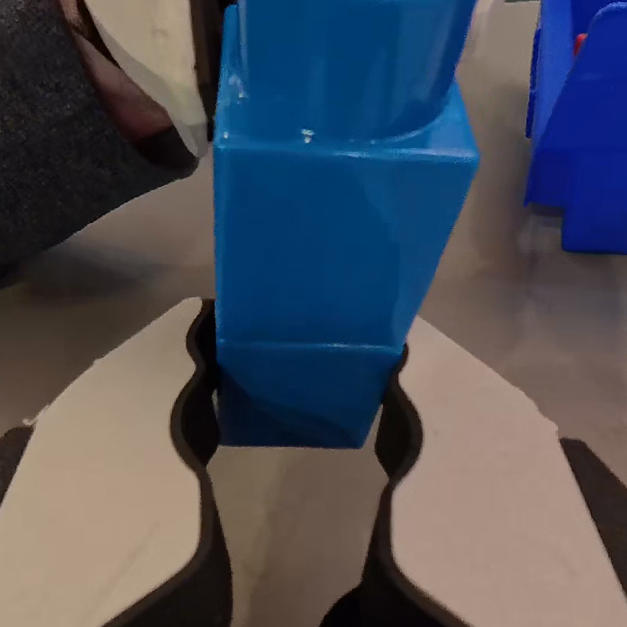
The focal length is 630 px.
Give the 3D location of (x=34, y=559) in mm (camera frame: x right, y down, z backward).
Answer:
(-32, 29, -69)

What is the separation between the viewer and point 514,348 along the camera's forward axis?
0.803 feet

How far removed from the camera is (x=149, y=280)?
0.309 meters

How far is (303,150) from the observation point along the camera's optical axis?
7.6cm

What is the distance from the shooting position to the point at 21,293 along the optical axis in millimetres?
314

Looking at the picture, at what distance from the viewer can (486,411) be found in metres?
0.096

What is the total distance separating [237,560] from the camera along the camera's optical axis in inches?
7.46

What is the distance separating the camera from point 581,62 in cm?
22.3

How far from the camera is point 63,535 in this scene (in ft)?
0.237

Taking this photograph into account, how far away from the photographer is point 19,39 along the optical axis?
247mm
